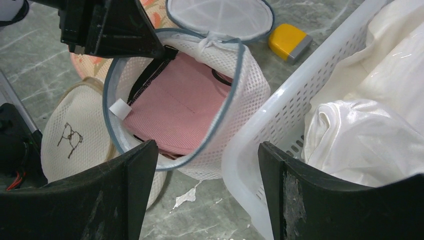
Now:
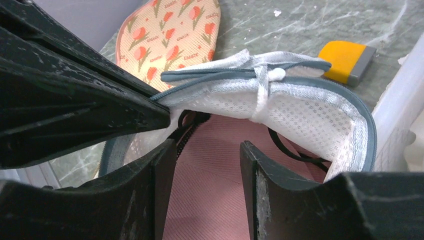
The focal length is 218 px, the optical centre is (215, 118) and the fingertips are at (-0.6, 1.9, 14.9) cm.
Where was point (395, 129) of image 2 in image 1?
[292, 97]
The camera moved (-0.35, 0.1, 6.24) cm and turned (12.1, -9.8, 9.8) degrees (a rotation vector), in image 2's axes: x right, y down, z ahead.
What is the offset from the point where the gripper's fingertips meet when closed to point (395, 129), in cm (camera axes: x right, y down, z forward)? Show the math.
In image 1: (292, 97)
Lens distortion: small
Without the rotation = (292, 97) rotated by (-12.1, 9.8, -9.8) degrees = (335, 126)
Disparity in x = 335 − 395 = -60 px
Pixels from centre = 335 − 215 = 120 px
Depth = (focal length × move right − pixels from centre × move ahead) / disparity = (218 × (-0.35) − 120 × 6.24) / (-60) = (-76.3 − 748.8) / (-60) = -825.1 / (-60) = 13.8 cm
Right of the camera = (x − centre x) × depth / focal length = (395 − 215) × 13.8 / 218 = 11.4 cm
Down from the camera = (y − centre y) × depth / focal length = (129 − 118) × 13.8 / 218 = 0.7 cm
Offset = (right, down, depth) − fingertips = (11.4, 0.7, 13.8) − (-0.6, 1.9, 14.9) = (12.0, -1.2, -1.1) cm
Between the fingers? no
